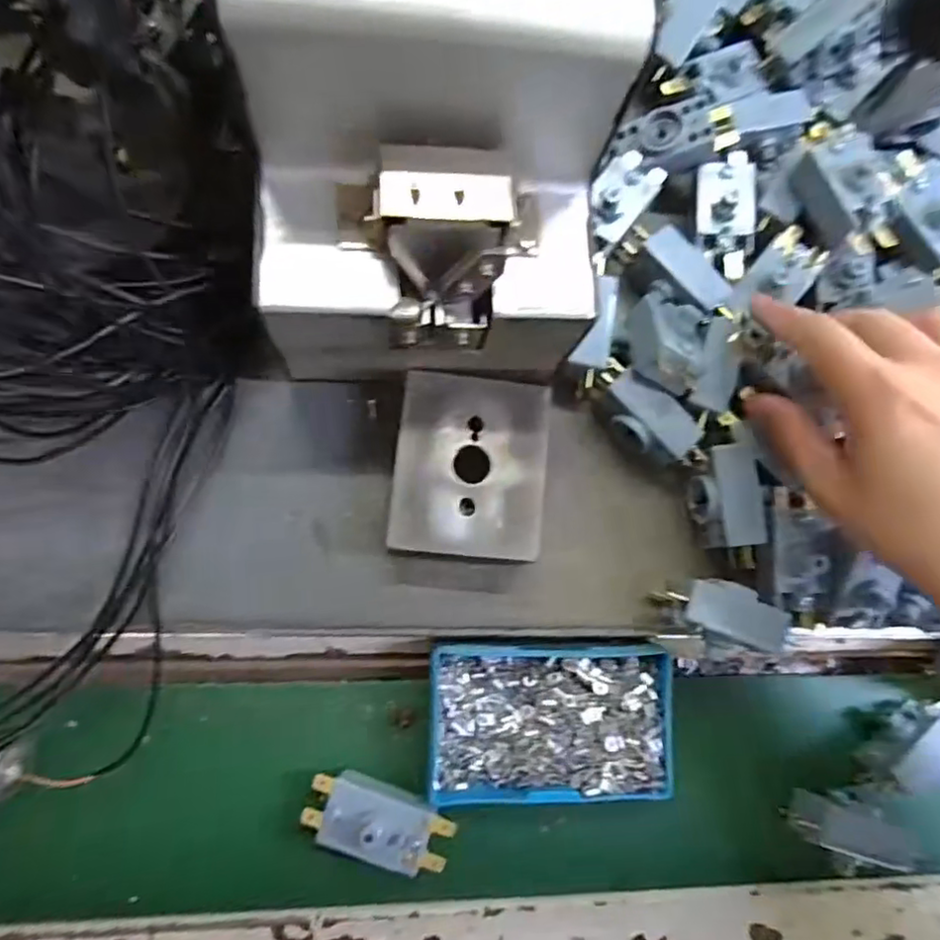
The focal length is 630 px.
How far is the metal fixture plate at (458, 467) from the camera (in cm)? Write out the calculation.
Endpoints: (479, 377), (460, 558)
Physical span ≈ 8.3 cm
Apparent span = sqrt((479 - 460)^2 + (558 - 377)^2) = 182 px
Depth = focal length * physical span / apparent span = 630 * 8.3 / 182 = 28.7 cm
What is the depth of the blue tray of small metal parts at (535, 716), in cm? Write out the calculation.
Endpoints: (429, 725), (672, 725)
Physical span ≈ 11.8 cm
Apparent span = 672 - 429 = 243 px
Depth = focal length * physical span / apparent span = 630 * 11.8 / 243 = 30.6 cm
